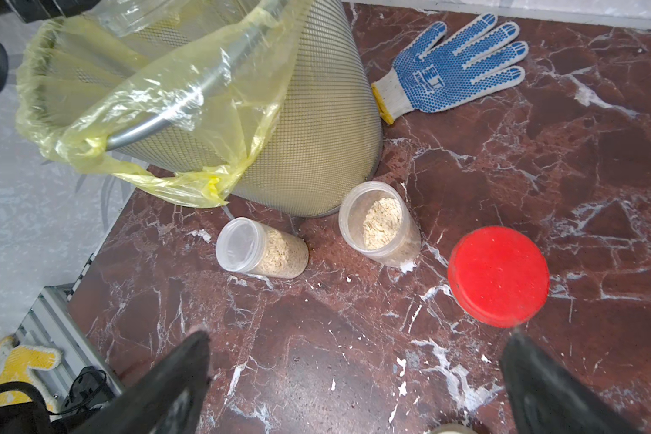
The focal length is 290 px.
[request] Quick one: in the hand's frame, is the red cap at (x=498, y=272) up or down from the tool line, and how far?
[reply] Down by 6.8cm.
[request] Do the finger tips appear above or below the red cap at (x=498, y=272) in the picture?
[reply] Below.
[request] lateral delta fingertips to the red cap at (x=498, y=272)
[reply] Right by 10.6cm.
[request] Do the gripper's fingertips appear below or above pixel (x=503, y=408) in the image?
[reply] Above.
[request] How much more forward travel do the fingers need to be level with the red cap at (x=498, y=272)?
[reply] 10.4cm.
